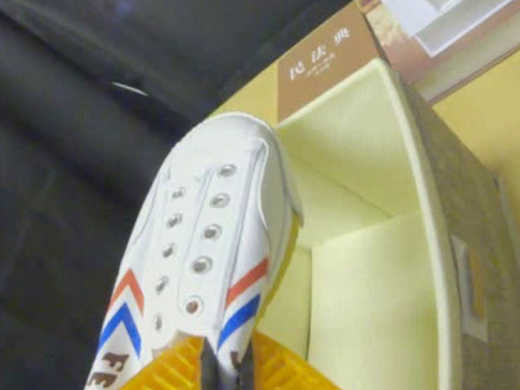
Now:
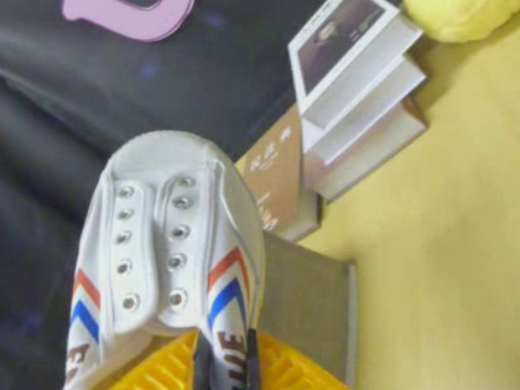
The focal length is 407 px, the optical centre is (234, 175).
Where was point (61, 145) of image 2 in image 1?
[34, 59]
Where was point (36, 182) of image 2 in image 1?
[3, 103]
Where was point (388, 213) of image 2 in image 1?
out of view
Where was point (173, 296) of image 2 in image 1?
moved
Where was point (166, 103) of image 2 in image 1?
[164, 17]
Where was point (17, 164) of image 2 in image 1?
out of view
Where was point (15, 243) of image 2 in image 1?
out of view
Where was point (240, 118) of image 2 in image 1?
[250, 38]
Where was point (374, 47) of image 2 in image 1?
out of view
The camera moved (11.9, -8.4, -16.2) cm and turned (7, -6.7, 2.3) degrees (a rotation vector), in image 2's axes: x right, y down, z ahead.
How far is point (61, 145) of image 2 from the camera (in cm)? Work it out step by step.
In image 1: (34, 59)
Lens distortion: too large to triangulate
Depth ≈ 111.6 cm
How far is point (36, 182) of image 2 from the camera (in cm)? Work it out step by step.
In image 1: (3, 103)
Lens distortion: too large to triangulate
Depth ≈ 104.0 cm
